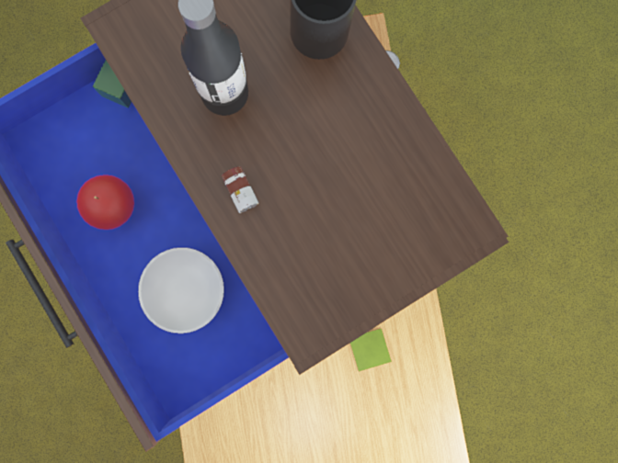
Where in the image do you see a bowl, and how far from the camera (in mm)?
(180, 290), 813 mm

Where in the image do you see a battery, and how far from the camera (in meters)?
(239, 189), 0.702 meters

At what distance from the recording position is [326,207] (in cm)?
73.0

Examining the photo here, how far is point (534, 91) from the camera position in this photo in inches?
80.33

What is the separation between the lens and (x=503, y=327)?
1959 millimetres

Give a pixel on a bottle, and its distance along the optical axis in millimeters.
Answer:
(212, 58), 577 millimeters

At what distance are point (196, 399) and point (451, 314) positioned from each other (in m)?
1.310

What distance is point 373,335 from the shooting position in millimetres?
1258

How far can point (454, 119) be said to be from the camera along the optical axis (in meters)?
2.022

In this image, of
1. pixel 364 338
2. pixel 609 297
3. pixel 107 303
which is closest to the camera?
pixel 107 303

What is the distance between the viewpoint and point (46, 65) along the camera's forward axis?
6.539ft

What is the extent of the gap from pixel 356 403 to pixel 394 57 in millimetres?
715

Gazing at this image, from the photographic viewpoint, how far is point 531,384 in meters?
1.944

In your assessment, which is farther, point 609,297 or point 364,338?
point 609,297

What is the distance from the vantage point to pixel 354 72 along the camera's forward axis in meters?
0.748

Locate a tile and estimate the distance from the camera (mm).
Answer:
(371, 350), 1255 mm

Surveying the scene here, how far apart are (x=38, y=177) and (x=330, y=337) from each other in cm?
47.0

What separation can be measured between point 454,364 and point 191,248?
135.1cm

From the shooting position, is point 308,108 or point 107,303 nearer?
point 308,108

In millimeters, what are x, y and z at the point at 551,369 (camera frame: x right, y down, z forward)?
(788, 450, 1951)

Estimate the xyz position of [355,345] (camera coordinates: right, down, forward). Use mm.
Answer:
(98, 242, 1255)
